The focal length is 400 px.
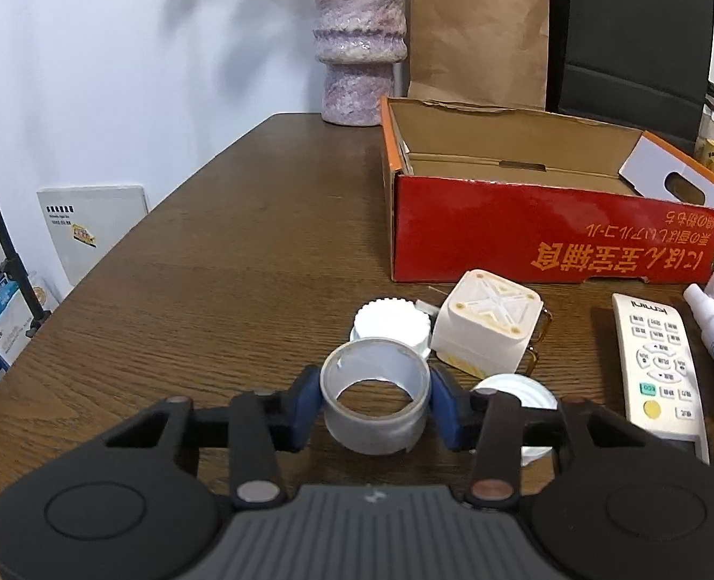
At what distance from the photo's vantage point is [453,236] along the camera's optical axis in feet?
0.729

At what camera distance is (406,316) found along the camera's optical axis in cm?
19.7

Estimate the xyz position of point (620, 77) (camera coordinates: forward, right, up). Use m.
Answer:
(0.414, 0.369, 0.299)

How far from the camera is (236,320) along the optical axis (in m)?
0.222

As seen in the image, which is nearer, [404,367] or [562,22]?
[404,367]

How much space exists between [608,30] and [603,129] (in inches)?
6.86

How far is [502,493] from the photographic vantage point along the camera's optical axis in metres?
0.059

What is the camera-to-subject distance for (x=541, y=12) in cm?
43.0

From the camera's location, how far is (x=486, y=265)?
0.235 metres

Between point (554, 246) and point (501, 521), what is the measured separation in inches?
8.21

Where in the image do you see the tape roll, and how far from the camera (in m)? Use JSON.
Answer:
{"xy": [377, 404], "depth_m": 0.174}

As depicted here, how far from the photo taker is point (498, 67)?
0.482 metres

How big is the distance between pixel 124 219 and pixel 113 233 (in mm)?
66

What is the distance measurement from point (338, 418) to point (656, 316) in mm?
185

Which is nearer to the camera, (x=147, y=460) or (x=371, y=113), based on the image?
(x=147, y=460)

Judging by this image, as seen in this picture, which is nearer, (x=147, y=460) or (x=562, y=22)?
(x=147, y=460)

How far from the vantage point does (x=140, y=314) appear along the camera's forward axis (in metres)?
0.224

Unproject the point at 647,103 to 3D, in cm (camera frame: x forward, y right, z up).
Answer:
(42.2, 42.2, 27.0)
